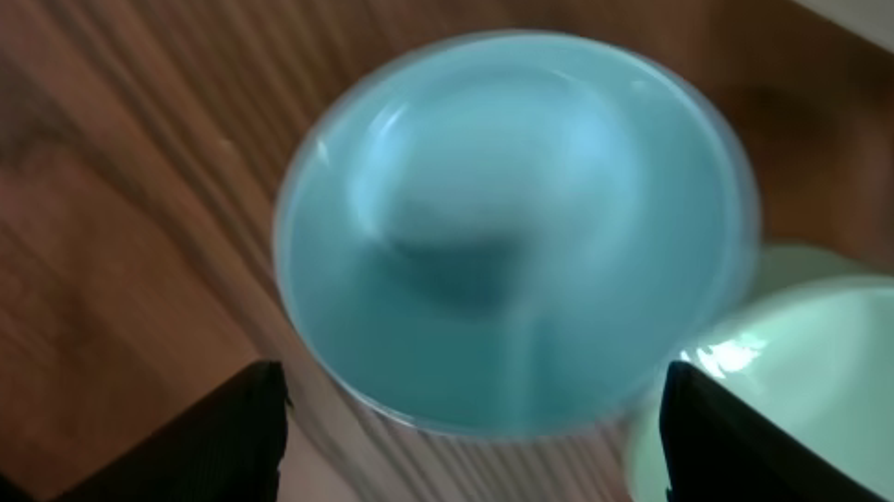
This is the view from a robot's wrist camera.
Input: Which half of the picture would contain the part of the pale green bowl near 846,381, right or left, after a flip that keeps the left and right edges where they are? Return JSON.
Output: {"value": "right"}
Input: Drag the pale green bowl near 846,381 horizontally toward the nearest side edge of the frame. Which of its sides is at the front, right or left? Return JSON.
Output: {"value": "right"}
